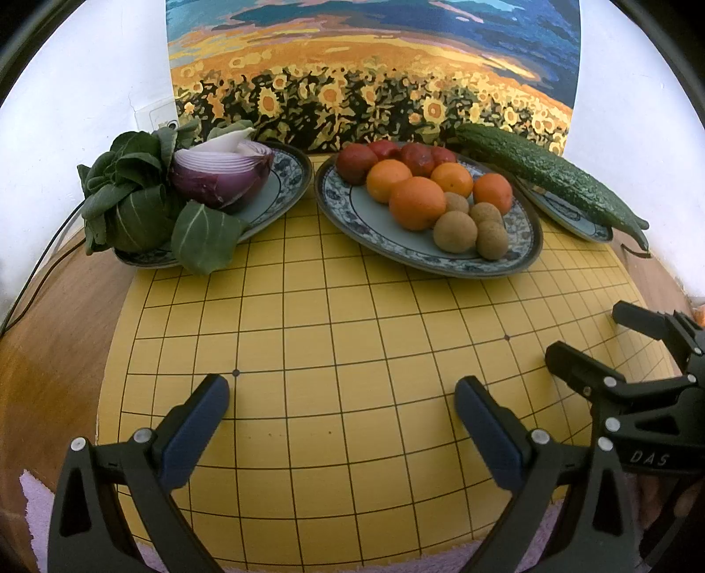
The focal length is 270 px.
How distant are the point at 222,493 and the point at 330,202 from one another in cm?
17.5

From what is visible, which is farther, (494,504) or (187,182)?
(187,182)

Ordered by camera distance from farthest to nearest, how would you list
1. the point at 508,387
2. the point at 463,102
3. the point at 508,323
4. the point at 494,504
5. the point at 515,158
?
the point at 463,102, the point at 515,158, the point at 508,323, the point at 508,387, the point at 494,504

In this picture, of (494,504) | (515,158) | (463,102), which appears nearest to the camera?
(494,504)

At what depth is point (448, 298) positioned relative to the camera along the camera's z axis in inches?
5.65

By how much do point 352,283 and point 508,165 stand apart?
0.206 metres

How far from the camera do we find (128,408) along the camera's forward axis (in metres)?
0.101

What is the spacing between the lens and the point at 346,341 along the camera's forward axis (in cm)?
12.8

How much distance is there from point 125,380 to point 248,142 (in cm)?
19.0

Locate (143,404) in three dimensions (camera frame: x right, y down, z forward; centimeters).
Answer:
(-10.1, 5.3, 10.4)

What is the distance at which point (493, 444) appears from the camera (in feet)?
0.218

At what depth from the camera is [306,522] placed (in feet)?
0.262

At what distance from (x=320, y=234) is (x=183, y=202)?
90 mm

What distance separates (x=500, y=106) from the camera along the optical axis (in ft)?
0.692

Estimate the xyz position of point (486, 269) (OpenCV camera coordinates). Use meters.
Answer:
(0.084, -0.018, 0.139)

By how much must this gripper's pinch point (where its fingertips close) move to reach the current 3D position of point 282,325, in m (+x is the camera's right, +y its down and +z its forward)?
(-0.029, -0.023, 0.003)

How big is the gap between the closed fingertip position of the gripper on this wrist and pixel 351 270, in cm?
5.8

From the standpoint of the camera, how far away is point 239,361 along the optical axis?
0.121m

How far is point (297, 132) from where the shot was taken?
0.783 ft

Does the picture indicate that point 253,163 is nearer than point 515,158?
Yes

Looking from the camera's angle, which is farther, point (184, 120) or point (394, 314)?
point (184, 120)

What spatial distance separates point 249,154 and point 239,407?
0.158 meters

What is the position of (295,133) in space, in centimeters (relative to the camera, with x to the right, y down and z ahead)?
(-4.7, -17.4, 24.0)

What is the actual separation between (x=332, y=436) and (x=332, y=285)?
79 millimetres

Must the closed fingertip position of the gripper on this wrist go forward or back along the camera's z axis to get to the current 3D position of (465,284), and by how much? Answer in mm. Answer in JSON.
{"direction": "forward", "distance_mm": 19}

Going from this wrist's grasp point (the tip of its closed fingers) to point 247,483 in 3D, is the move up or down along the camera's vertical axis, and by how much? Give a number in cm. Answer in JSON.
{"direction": "down", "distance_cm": 4.1}

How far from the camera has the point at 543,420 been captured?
9.9 centimetres
